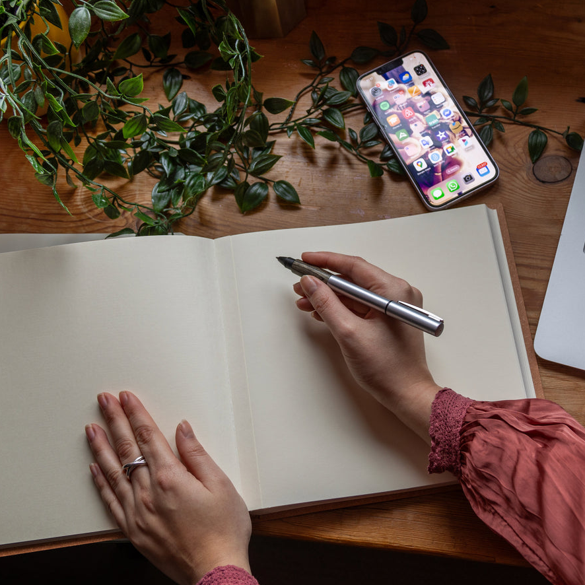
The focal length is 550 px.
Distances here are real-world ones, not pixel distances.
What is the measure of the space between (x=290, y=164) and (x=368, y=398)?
0.31m

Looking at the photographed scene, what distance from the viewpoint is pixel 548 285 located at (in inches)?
25.1

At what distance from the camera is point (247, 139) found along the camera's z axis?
2.14 feet

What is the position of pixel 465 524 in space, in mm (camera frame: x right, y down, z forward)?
(182, 244, 581)

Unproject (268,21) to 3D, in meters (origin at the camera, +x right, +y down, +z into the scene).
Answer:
(-0.03, -0.35, 0.72)

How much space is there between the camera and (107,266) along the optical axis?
586 millimetres

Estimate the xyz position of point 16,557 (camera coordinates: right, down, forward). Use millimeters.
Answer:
(-582, 559, 1149)

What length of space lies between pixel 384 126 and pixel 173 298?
34 centimetres

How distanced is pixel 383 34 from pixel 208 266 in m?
0.39

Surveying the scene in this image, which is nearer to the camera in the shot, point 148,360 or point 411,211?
point 148,360

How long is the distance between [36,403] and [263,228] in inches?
12.7

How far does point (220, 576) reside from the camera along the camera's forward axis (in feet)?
1.68

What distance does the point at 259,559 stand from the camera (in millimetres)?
1160

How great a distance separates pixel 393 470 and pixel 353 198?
33 cm

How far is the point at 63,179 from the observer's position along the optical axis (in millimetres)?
695

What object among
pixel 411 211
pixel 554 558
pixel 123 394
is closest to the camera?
pixel 554 558

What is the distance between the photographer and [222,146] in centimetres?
64

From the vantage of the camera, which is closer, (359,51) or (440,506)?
(440,506)

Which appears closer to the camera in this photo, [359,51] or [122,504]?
[122,504]

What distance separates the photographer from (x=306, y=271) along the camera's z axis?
0.60 metres

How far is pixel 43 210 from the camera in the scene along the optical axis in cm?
69

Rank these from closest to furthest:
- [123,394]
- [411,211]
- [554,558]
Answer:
[554,558], [123,394], [411,211]

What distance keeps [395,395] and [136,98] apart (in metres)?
0.50
